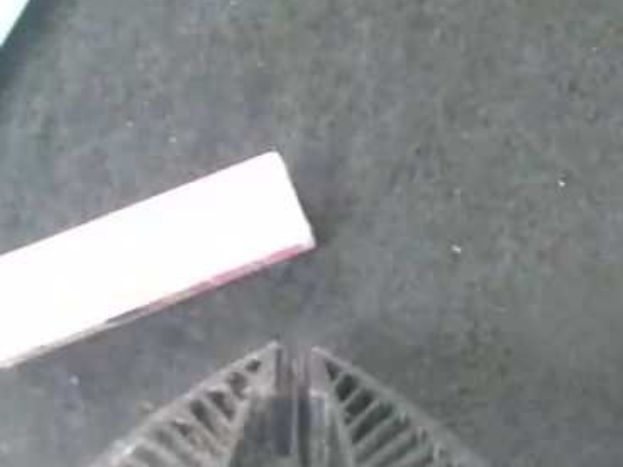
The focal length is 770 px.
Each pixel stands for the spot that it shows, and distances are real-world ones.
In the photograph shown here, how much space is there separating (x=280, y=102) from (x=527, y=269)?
67mm

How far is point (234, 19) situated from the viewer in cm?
17.8

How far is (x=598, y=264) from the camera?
0.166 m

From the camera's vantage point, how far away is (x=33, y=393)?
0.566 feet

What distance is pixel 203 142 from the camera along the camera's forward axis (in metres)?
0.176

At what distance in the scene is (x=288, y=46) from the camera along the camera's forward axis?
17.6 centimetres

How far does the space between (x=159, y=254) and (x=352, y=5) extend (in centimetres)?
7.1

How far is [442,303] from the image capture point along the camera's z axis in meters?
0.168

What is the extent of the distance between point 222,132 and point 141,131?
19mm

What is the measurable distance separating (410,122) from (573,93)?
3.6 centimetres

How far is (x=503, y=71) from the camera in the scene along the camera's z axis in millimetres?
171

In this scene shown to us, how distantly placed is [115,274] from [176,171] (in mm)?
31

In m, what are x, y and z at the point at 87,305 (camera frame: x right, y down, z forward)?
(-0.045, 0.014, 0.156)

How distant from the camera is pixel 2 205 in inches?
7.02

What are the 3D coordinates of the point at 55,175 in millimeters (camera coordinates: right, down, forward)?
(-58, -13, 178)

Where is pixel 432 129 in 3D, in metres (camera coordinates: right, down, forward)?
(0.027, -0.023, 0.172)

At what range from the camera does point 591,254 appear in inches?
6.54
